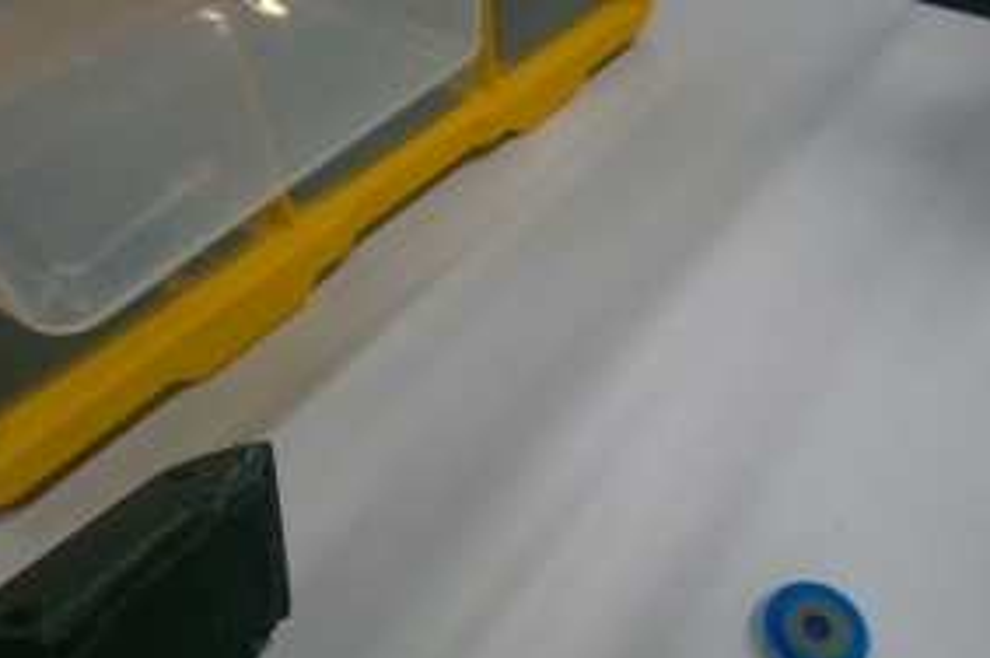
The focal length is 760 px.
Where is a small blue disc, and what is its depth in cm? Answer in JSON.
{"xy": [816, 638], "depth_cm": 20.9}
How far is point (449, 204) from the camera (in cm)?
33.2
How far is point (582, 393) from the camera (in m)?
0.27
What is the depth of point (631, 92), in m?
0.40
